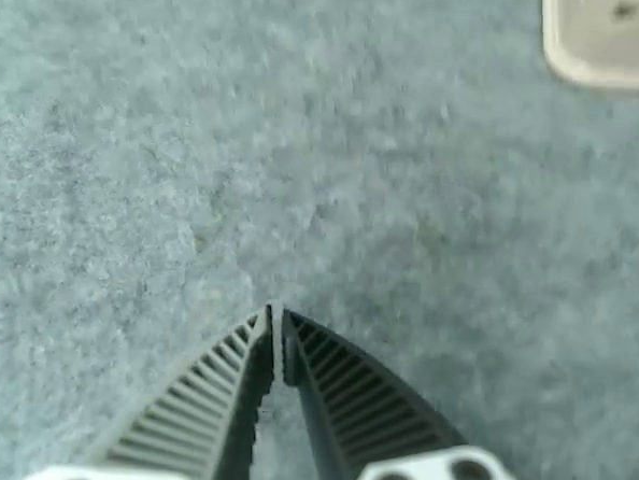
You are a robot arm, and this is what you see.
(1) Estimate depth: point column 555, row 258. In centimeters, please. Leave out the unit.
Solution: 17.2
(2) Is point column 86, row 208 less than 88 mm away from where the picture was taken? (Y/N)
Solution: N
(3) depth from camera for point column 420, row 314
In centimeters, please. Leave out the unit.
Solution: 16.6
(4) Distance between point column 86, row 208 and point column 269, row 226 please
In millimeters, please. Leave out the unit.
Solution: 71
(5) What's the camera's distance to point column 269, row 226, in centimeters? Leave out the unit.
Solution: 18.0
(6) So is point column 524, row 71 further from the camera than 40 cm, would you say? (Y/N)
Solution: N
